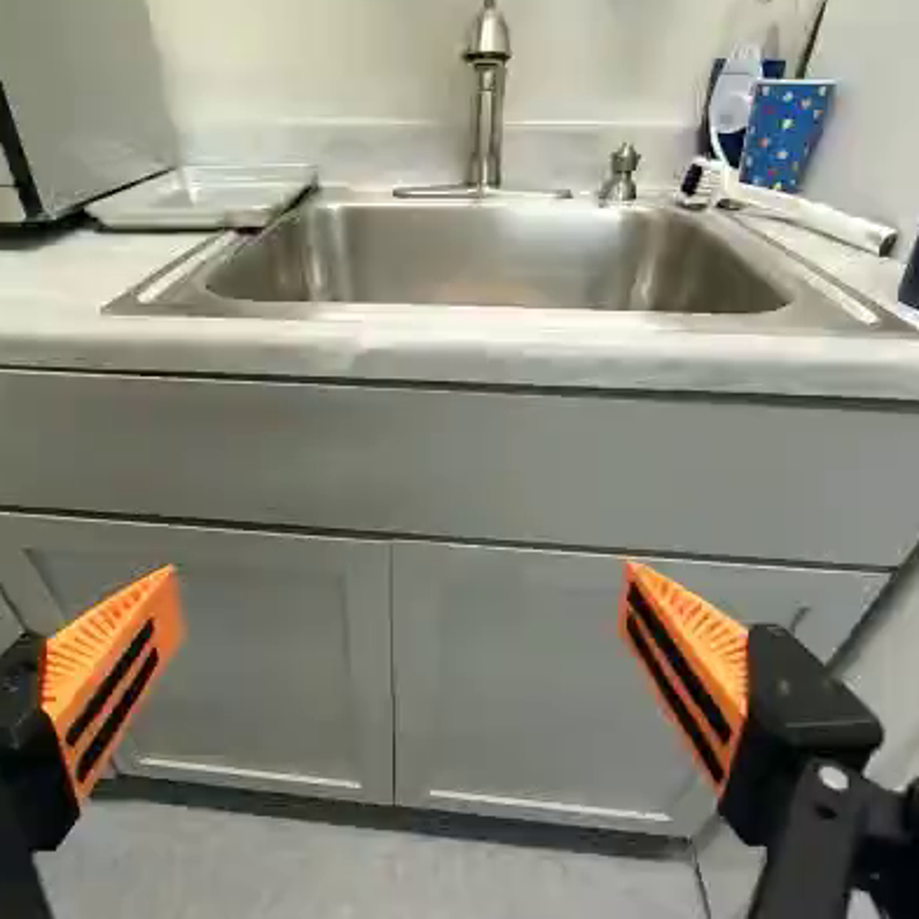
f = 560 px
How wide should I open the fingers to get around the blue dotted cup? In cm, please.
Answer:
7.9 cm
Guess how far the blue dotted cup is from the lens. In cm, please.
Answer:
65.3 cm
